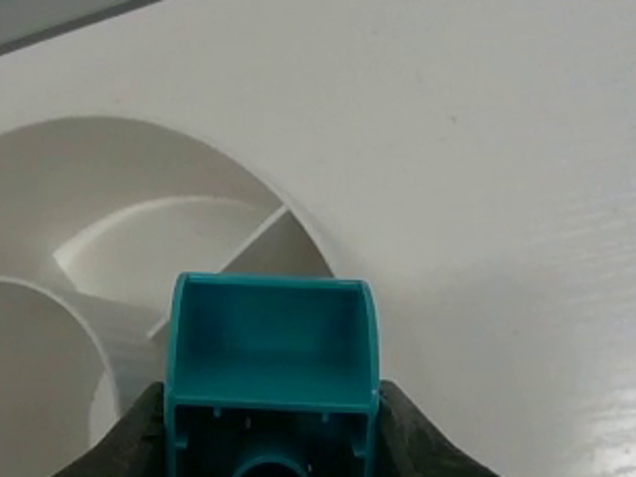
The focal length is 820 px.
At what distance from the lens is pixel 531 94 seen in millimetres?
260

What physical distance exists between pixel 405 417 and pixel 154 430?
0.037 metres

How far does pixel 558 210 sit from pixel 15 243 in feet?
0.528

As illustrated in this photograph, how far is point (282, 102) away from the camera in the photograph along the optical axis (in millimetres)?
281

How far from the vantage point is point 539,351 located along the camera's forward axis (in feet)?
0.797

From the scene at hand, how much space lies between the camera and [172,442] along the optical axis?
4.51 inches

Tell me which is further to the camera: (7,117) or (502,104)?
(7,117)

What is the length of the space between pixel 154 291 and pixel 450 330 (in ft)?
0.304

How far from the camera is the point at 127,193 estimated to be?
9.38 inches

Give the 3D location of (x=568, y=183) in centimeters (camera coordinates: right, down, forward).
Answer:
(7.6, -1.6, 25.1)

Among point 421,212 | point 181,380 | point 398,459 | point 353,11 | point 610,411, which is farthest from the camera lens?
point 353,11

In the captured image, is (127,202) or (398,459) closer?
(398,459)

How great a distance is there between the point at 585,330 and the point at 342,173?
0.296 ft

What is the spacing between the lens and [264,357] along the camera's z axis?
0.441 ft

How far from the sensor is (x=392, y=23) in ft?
0.911

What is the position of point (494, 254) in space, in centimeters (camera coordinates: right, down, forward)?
(5.4, 0.5, 25.2)

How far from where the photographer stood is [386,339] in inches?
10.03

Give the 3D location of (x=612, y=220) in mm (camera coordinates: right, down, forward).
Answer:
(87, -5, 246)

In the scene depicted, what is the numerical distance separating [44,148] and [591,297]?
0.159m

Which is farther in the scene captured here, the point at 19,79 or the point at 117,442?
the point at 19,79

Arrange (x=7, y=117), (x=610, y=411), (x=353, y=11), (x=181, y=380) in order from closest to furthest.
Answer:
(x=181, y=380) < (x=610, y=411) < (x=353, y=11) < (x=7, y=117)

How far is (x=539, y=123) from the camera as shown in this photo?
25.8 centimetres
